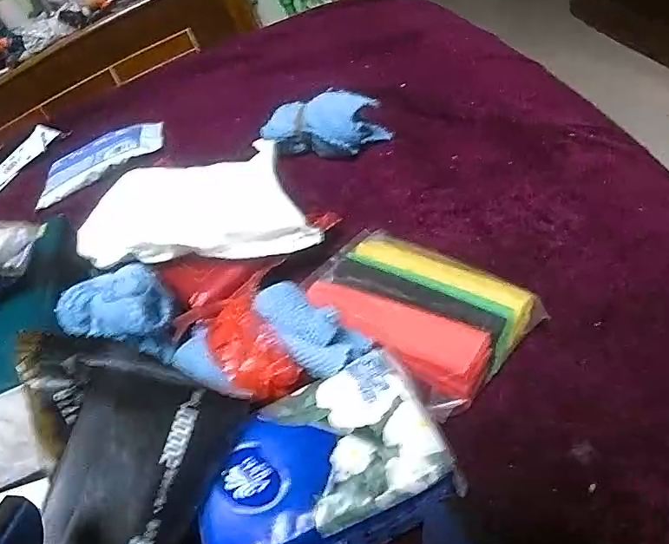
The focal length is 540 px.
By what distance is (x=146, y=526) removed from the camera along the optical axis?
126mm

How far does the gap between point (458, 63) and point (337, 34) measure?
0.20 meters

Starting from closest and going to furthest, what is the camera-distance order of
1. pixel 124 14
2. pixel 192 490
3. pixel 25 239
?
pixel 192 490 → pixel 25 239 → pixel 124 14

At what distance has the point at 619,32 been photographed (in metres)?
2.30

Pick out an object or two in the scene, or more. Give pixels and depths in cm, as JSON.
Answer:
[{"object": "white cloth", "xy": [202, 211], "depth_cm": 23.3}, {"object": "sponge pack", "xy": [428, 308], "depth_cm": 18.6}, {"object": "blue tissue pack", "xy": [304, 498], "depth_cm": 13.4}, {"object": "black packet", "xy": [114, 541], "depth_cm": 12.0}]

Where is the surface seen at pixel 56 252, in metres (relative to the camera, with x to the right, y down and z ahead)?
(-0.136, -0.013, 0.240)

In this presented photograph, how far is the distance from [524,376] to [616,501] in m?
0.06

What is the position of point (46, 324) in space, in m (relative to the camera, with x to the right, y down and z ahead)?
(-0.118, 0.020, 0.197)

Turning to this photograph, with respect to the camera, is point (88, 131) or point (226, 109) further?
point (88, 131)

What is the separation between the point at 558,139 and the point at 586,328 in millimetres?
133

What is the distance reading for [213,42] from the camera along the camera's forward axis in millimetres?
1162

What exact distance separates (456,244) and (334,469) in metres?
0.13

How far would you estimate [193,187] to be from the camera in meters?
0.24

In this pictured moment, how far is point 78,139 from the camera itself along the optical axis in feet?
1.89

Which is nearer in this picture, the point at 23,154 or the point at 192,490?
the point at 192,490

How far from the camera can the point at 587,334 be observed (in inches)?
7.04

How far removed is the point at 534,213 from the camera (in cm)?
24.0

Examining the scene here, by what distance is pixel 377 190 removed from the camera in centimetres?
29.2
